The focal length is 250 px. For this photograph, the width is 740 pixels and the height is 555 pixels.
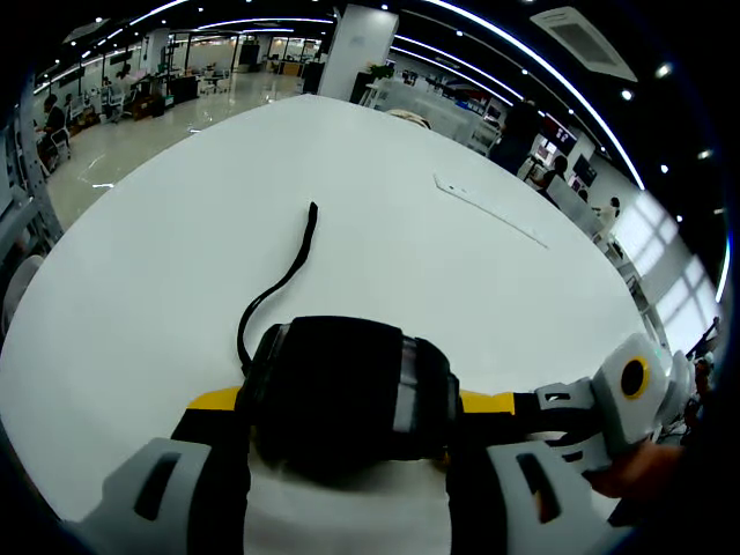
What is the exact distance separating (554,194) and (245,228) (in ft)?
6.338

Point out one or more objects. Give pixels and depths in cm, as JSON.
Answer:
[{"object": "black tape measure", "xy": [341, 394], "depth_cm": 6.5}]

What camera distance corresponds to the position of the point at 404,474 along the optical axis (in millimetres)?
111

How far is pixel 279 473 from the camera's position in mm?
96

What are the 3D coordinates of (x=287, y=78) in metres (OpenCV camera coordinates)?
(-1.608, -4.516, 3.817)

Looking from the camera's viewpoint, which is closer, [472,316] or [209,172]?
[472,316]

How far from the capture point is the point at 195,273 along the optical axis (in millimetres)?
156

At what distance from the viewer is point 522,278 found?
0.945 feet

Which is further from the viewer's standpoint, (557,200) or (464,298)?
(557,200)

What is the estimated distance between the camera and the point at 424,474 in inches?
4.45

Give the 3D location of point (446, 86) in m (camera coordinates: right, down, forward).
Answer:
(1.970, -4.428, 3.931)

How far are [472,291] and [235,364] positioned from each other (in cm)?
22.1

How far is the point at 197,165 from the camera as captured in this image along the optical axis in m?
0.243

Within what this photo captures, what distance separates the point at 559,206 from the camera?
4.204ft

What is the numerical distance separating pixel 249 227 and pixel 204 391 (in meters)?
0.145

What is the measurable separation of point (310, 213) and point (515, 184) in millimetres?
819

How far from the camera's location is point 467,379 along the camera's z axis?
0.165m

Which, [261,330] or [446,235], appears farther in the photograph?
[446,235]
